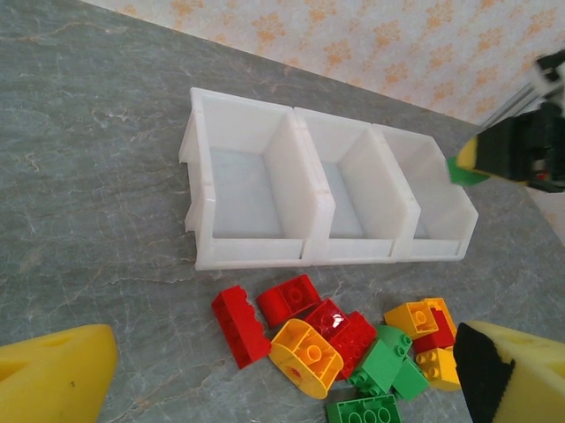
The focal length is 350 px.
One person says the red lego at (242, 330) is left of the green brick at (377, 409) in the camera view; another says right. Which word did the mistaken person use: right or left?
A. left
B. right
-> B
Which way would a fan aimed from the red lego at (242, 330) at the green brick at (377, 409) push the air, left or right as seen by the camera?
A. left
B. right
-> B
